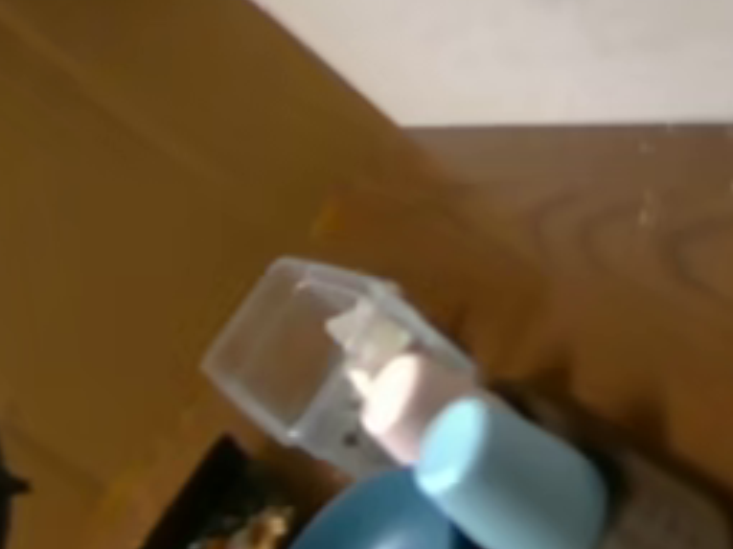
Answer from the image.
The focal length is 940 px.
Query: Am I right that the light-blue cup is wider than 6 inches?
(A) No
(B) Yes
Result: (A) No
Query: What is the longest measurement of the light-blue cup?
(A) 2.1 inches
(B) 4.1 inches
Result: (B) 4.1 inches
